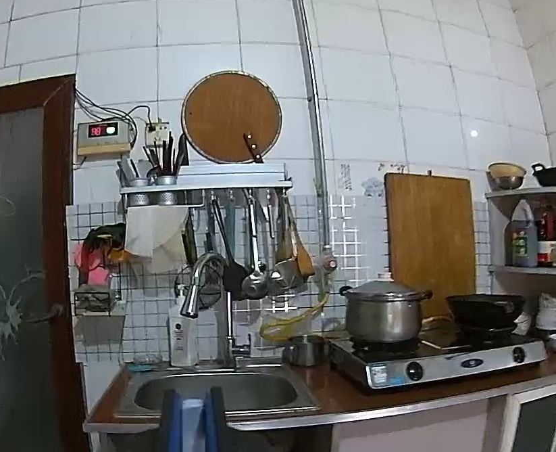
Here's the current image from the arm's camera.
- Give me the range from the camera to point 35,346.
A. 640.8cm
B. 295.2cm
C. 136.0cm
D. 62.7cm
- C.
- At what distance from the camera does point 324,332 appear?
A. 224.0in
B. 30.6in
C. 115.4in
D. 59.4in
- D.
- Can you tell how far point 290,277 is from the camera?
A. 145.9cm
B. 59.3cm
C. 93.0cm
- A.
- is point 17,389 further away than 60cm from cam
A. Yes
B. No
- A.
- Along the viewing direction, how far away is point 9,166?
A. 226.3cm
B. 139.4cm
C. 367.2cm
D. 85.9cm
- B.
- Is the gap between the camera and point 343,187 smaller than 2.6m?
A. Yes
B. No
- A.
